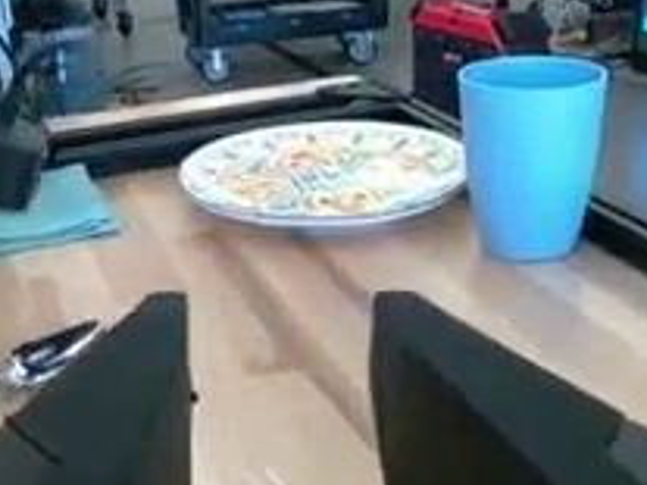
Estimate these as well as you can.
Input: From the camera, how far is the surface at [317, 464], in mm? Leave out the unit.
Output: 412
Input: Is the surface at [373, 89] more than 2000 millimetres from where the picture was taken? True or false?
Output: false
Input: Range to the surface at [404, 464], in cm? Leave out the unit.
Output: 9.6
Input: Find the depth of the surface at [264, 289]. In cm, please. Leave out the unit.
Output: 56.6
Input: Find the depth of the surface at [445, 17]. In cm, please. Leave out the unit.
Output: 322.4
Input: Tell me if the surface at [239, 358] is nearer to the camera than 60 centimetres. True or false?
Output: true
